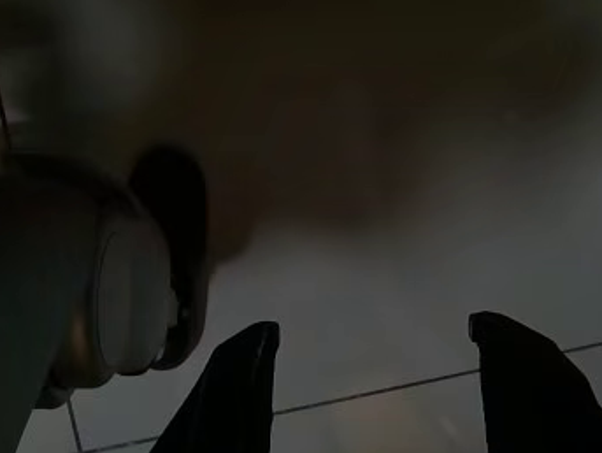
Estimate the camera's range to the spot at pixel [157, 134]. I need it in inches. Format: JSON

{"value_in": 22.9}

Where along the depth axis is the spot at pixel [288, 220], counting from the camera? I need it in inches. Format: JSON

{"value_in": 23.8}

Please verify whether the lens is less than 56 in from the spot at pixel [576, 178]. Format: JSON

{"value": true}

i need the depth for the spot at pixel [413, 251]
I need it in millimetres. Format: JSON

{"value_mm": 620}

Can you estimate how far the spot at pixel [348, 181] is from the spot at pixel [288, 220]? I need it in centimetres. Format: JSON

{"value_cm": 6.1}

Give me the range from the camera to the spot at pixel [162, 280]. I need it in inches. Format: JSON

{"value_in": 15.2}

